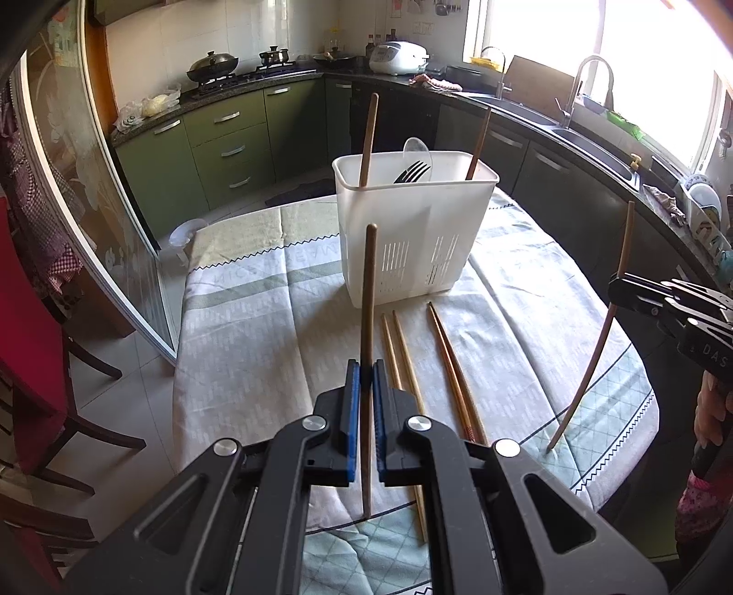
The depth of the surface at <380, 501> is 195 millimetres.
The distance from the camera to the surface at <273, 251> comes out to 373 millimetres.
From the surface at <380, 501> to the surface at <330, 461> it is 180 millimetres.
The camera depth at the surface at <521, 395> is 254 millimetres.
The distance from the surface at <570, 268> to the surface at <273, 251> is 464 millimetres.
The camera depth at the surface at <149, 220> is 1234 millimetres.
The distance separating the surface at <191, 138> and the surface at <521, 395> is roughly 1661 millimetres.
